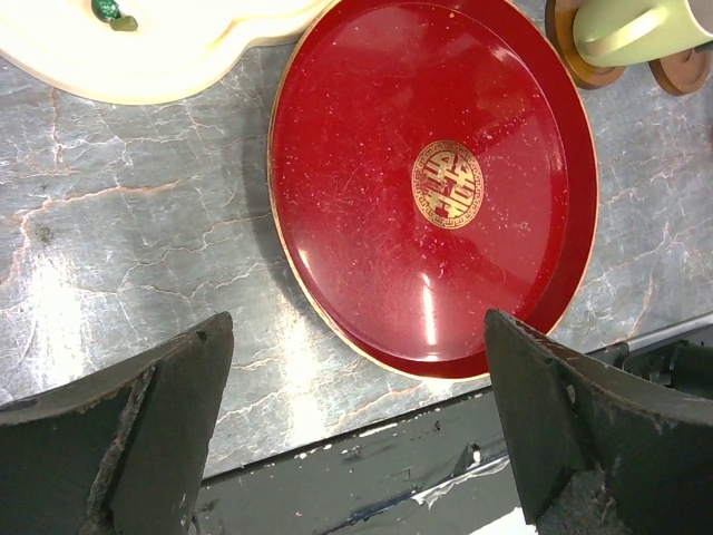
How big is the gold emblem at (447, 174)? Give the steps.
Actual span ≈ 7.0 cm
Edge pixels: (447, 140), (447, 229)
Span in the image = 229 − 140 = 89 px
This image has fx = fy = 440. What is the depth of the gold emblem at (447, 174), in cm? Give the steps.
Depth = focal length × actual span ÷ span in the image = 440 × 7.0 ÷ 89 = 34.6 cm
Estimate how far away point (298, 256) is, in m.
0.29
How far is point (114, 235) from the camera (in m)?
0.25
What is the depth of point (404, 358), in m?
0.33
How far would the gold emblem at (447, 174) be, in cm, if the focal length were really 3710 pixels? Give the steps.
Depth = focal length × actual span ÷ span in the image = 3710 × 7.0 ÷ 89 = 291.8 cm
